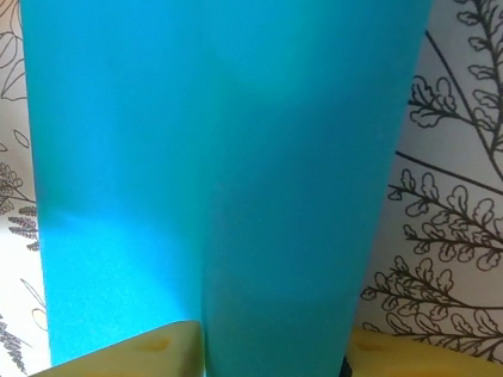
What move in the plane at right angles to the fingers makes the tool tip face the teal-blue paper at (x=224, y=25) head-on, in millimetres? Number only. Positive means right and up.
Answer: [-7, 61]
